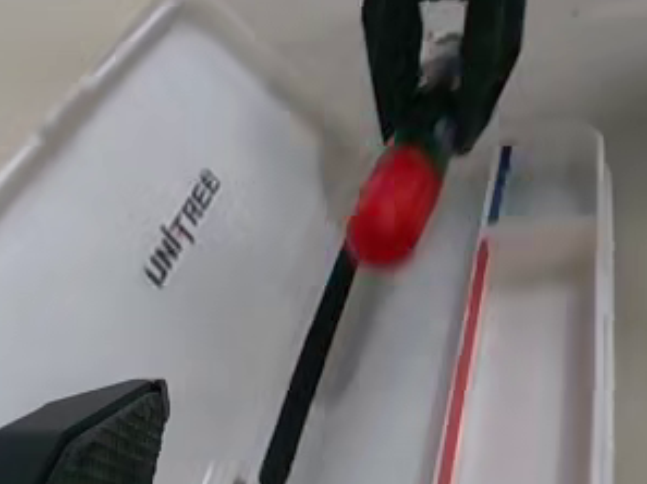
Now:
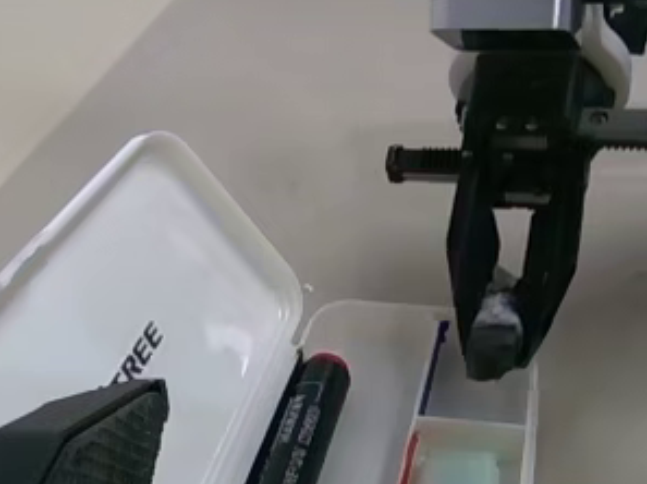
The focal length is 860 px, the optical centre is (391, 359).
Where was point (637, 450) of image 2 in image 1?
out of view
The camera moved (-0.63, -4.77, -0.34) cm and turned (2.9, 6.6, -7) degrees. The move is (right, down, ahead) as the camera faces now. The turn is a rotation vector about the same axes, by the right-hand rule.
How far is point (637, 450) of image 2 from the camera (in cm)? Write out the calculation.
Match in image 1: out of view, so can't triangulate
Depth by eye ≈ 28.7 cm
